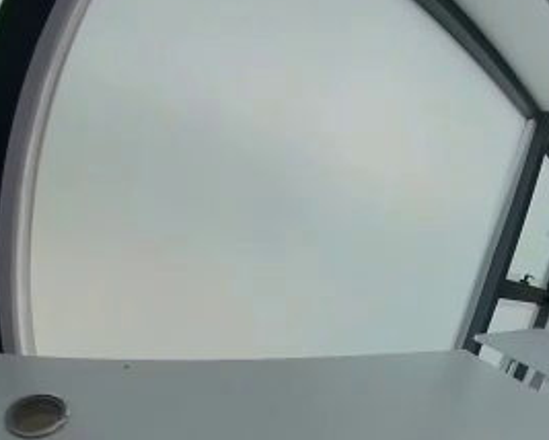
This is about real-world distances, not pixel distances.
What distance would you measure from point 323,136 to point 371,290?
37.4 cm

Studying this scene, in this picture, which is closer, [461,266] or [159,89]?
[159,89]

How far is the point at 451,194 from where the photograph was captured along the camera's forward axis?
76.8cm

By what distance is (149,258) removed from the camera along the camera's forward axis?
1.911 ft

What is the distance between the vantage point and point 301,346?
677mm

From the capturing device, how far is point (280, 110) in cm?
60.7

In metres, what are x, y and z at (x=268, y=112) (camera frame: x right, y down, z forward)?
(-0.018, -0.195, 0.600)

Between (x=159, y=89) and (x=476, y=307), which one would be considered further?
(x=476, y=307)

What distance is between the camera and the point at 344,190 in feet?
2.190

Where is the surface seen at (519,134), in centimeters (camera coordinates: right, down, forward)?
(77.7, -34.3, 84.0)

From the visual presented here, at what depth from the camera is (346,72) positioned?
63.0 centimetres

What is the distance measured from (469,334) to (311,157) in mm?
787

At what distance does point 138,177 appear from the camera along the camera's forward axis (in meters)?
0.560

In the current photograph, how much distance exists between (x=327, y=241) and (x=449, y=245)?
39.6 centimetres

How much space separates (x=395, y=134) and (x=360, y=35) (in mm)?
226

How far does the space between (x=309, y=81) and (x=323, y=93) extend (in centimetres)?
3.6

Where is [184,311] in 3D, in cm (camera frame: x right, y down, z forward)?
(-17.5, 16.2, 60.5)

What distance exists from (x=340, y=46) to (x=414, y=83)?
0.205 meters

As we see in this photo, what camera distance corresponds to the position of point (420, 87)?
692 mm

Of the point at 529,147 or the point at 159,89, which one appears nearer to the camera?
the point at 159,89

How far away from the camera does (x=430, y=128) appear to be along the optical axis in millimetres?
715
